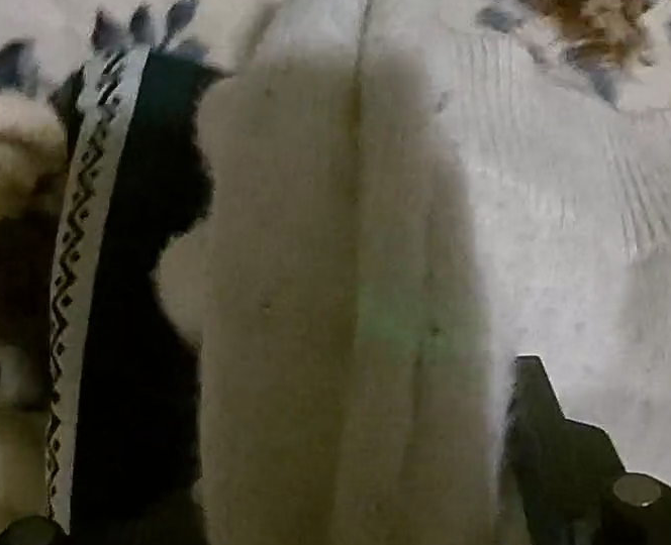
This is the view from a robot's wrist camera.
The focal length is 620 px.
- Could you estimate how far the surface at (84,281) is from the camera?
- It's roughly 6.0 inches from the lens.
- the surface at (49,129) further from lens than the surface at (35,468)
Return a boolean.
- true
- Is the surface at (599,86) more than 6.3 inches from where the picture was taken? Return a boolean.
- true
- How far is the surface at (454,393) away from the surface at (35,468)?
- ~5.4 inches
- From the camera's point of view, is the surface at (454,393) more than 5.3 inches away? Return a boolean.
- false
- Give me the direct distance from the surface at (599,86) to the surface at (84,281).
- Straight line: 13.2 inches.
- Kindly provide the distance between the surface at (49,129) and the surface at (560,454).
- They're about 7.5 inches apart.
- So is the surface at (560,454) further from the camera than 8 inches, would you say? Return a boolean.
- false
